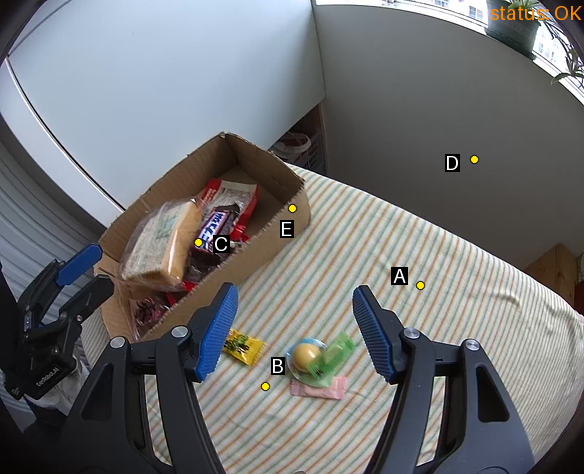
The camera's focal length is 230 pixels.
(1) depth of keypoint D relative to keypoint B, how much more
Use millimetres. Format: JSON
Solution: {"value_mm": 273}
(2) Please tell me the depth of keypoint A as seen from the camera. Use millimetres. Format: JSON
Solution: {"value_mm": 192}
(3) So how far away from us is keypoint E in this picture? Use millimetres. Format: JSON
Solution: {"value_mm": 196}
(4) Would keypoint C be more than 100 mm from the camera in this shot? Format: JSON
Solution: {"value": true}
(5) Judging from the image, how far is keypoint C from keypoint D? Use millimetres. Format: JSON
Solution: {"value_mm": 667}
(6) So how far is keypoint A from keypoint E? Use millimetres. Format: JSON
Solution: {"value_mm": 146}
